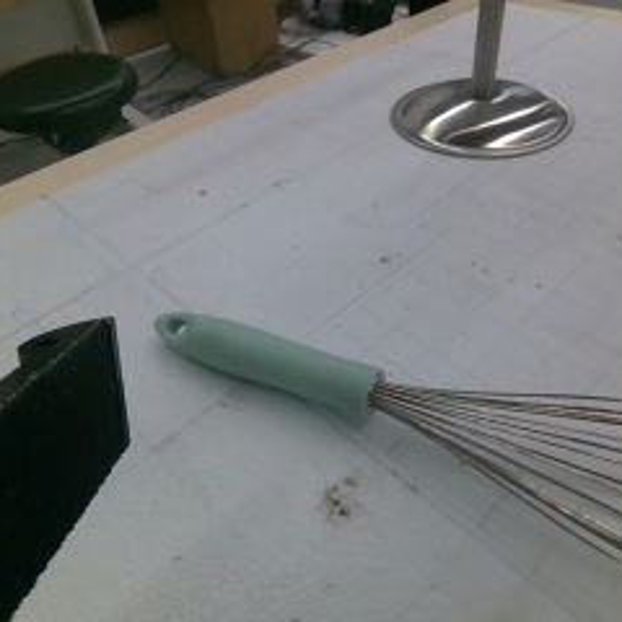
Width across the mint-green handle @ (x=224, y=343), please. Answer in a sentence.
Measured across, the mint-green handle @ (x=224, y=343) comes to 0.9 inches.
